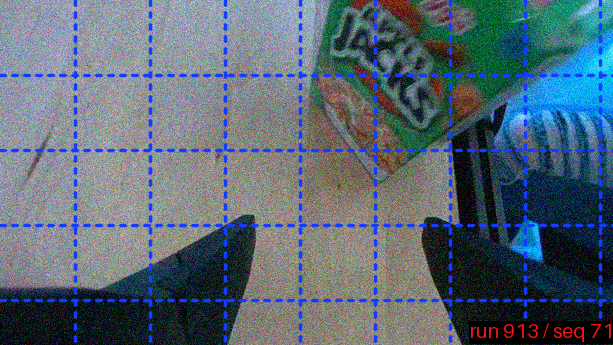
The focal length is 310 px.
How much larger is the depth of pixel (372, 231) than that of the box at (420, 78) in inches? 2.7 in
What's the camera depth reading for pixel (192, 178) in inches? 6.5 in
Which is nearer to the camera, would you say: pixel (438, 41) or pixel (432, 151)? pixel (438, 41)
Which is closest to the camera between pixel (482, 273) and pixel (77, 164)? pixel (482, 273)
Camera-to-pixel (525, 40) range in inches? 2.9 in
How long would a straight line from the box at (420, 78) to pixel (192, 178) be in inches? 4.8 in
